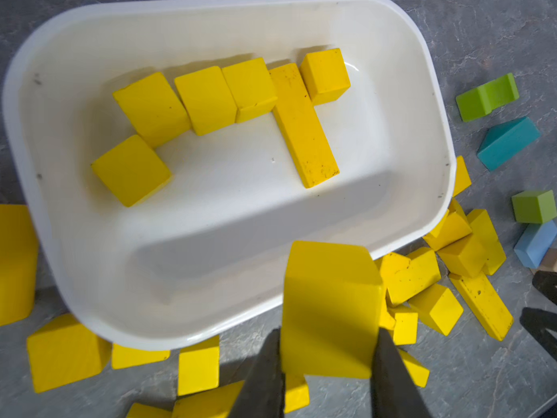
true distance pixel (391, 272) to the yellow block seen at (330, 302) ... 0.17 m.
extra depth of pixel (517, 362) over the white tub seen at (438, 131) ... 0.09 m.
distant one of the yellow block seen at (330, 302), pixel (391, 272) ... Pixel (391, 272).
farther target (pixel (424, 197), pixel (478, 23)) ... Pixel (478, 23).
